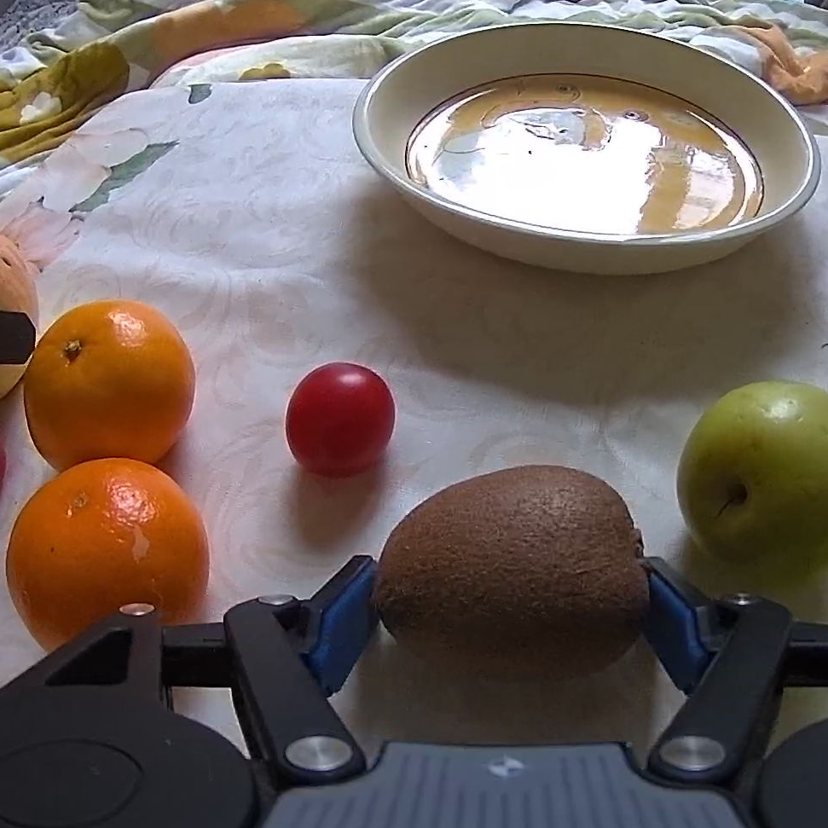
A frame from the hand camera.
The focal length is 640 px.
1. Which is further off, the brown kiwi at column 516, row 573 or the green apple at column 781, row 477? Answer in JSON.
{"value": "green apple"}
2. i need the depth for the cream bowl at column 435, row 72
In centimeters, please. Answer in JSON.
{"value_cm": 28.3}
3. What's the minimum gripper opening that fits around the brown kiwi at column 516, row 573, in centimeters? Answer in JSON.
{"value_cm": 5.3}
